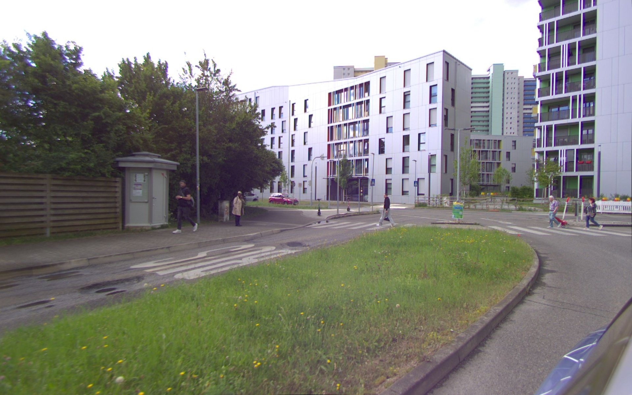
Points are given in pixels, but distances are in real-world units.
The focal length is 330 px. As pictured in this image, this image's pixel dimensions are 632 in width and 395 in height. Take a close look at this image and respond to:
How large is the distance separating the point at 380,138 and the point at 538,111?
21.5 meters

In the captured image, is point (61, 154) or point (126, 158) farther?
point (126, 158)

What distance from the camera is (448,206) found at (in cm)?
3275

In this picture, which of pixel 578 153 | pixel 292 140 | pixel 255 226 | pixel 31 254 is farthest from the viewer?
pixel 292 140

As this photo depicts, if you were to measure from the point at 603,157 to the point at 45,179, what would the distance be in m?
41.7

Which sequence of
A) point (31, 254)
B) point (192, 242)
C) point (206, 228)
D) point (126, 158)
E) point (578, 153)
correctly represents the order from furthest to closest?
1. point (578, 153)
2. point (206, 228)
3. point (126, 158)
4. point (192, 242)
5. point (31, 254)

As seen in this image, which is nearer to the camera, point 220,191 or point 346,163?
point 220,191

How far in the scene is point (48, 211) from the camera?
9.62 metres

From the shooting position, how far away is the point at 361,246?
8245 millimetres

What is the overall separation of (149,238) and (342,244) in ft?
19.1

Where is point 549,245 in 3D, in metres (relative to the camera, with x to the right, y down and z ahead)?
(7.26, 1.51, 10.00)

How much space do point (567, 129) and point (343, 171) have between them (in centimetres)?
2625

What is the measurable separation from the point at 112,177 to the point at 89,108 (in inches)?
94.8

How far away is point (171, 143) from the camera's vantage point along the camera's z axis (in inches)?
591

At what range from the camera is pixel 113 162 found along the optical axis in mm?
11757

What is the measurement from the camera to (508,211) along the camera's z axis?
28.0 m

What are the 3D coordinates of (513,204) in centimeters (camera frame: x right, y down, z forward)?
(2186, 111, 3553)

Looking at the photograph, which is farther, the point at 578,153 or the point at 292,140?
the point at 292,140

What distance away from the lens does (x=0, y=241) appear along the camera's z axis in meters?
8.50

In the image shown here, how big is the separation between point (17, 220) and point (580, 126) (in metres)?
47.7

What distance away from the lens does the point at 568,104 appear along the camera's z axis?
132 feet

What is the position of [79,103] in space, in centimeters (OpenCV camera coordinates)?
(-802, -299, 1128)

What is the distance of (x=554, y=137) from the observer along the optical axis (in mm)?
36536
